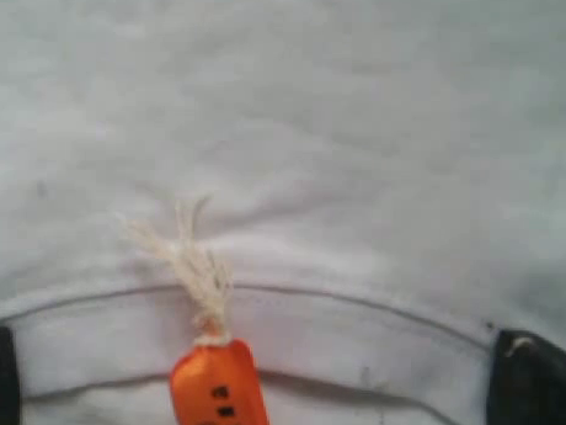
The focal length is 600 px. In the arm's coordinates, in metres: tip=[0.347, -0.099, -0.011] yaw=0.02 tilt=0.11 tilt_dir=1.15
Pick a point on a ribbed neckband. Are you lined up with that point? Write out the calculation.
Ribbed neckband: pixel (351, 336)
Where the gripper would land: (259, 373)
Gap right in the image: about 0.019 m
Gap up in the image: about 0.007 m
Image right, in the arm's axes = (cos(yaw), sin(yaw)) = (cos(0.02), sin(0.02)) = (1.000, 0.020)
Image up, in the arm's axes = (-sin(yaw), cos(yaw)) = (-0.020, 1.000)
Move = gap right * image right + gap up * image up = 0.019 * (1.000, 0.020) + 0.007 * (-0.020, 1.000) = (0.019, 0.007) m
Goal = tip + move = (0.347, -0.099) + (0.019, 0.007) = (0.366, -0.092) m
Length of the move = sqrt(0.019^2 + 0.007^2) = 0.02025 m
Lined up (within 0.02 m)? 0.02025 >= 0.02, so no
